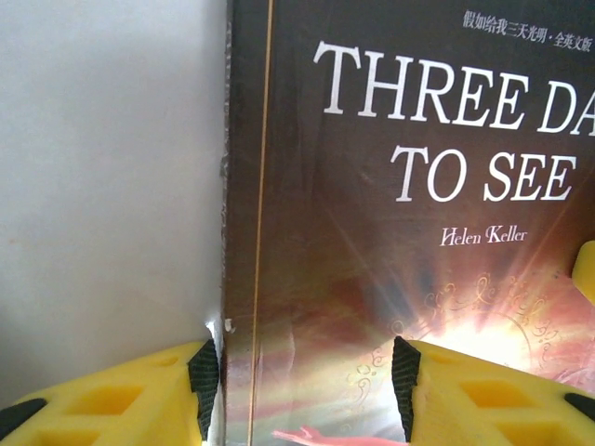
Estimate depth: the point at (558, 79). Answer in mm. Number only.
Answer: 92
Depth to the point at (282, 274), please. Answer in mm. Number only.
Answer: 83
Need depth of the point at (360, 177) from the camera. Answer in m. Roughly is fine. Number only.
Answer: 0.08
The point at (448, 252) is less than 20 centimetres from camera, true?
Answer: yes
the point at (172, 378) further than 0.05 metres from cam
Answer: yes
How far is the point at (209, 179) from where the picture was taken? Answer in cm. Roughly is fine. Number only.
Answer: 8
